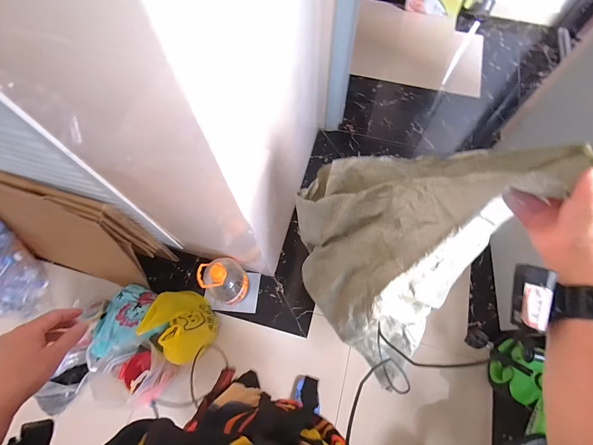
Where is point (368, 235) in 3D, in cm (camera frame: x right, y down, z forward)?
(15.3, 2.8, 63.0)

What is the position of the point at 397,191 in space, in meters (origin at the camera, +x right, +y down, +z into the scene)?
(0.191, -0.058, 0.559)

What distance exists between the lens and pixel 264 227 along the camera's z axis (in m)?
1.02

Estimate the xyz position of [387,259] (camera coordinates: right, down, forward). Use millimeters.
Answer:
(181, 74, 593)

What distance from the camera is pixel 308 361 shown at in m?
1.29

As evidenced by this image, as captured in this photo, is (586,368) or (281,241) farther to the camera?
(281,241)

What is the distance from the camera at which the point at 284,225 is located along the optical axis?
1.43 m

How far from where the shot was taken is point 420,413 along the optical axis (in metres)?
1.19

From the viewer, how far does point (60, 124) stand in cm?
124.7

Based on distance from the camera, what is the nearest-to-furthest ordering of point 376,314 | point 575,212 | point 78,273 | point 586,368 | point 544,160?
point 586,368, point 575,212, point 544,160, point 376,314, point 78,273

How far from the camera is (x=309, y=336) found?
131.5 centimetres

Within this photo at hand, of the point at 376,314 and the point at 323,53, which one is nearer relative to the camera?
the point at 376,314

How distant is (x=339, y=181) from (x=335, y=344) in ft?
2.87

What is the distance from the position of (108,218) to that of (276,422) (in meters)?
0.86

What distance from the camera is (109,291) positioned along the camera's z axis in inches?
62.76

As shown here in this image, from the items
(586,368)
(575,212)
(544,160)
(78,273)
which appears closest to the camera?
(586,368)

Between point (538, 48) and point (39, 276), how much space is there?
10.179 ft

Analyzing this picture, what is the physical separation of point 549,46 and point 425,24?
78.4 cm

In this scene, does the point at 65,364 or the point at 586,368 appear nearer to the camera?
the point at 586,368

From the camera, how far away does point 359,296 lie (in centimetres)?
67.3

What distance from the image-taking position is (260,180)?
2.933 ft

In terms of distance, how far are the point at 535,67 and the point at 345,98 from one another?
4.793ft

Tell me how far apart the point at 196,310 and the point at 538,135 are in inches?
65.24
